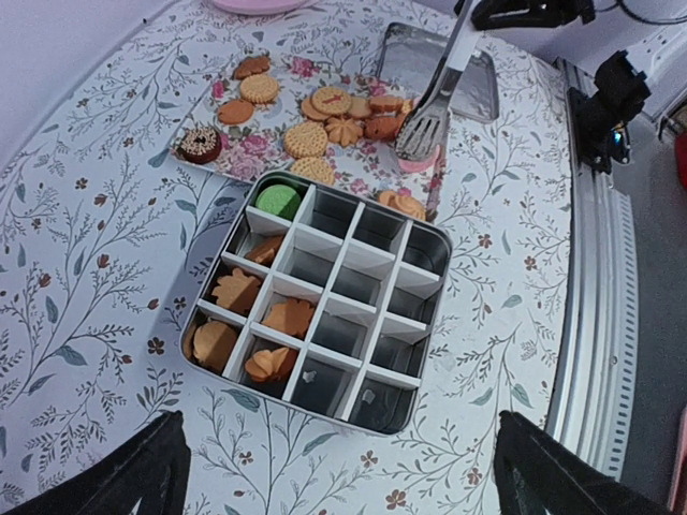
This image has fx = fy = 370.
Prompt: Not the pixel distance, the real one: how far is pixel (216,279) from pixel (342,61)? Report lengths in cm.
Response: 36.0

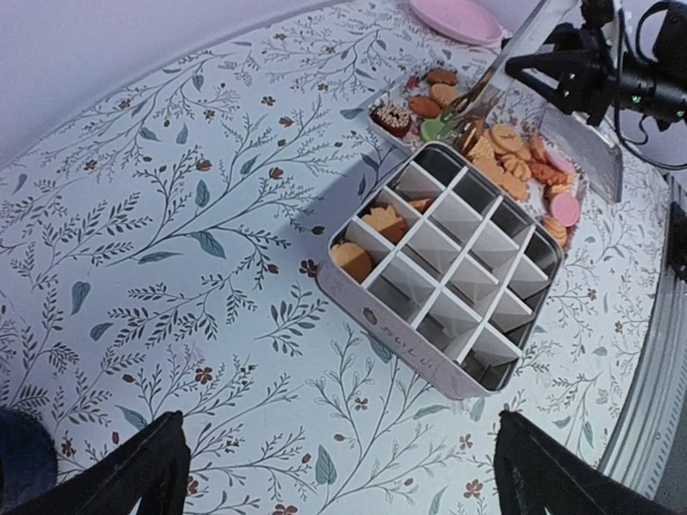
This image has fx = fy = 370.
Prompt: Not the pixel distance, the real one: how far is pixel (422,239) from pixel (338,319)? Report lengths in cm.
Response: 10.1

